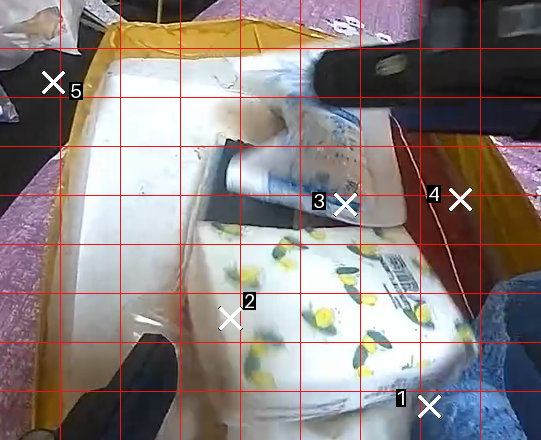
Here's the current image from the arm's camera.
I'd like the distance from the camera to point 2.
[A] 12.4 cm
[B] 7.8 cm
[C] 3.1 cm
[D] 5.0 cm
A
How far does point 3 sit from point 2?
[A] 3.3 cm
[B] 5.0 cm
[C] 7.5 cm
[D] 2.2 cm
C
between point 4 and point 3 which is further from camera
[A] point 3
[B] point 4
B
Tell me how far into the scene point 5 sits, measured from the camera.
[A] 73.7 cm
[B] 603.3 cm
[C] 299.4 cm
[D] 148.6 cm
A
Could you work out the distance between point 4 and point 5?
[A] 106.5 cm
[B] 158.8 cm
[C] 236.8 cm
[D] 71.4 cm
D
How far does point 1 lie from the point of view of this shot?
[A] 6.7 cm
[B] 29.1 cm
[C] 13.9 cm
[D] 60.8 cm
C
